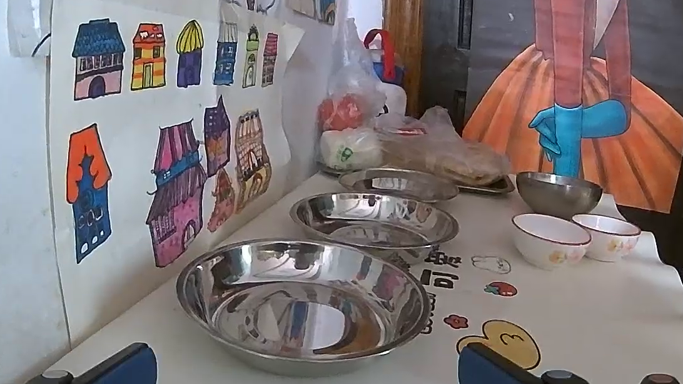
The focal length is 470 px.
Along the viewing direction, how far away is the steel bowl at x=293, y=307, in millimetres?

About 316 millimetres

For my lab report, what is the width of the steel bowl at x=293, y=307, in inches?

About 6.0 inches

